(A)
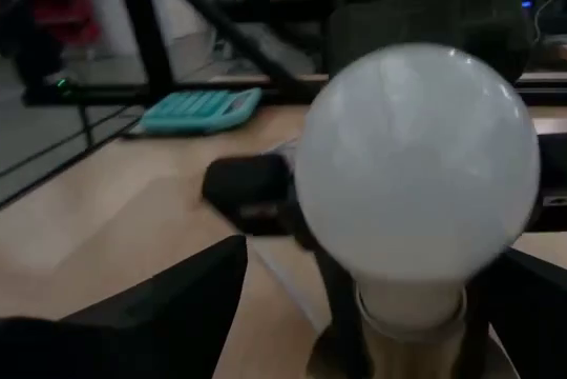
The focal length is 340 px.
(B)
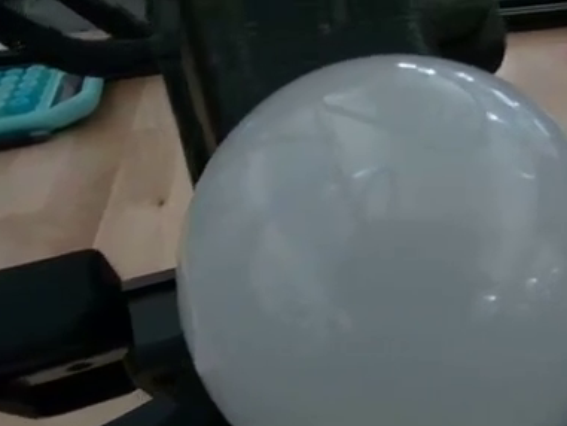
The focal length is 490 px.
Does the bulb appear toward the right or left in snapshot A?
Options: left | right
right
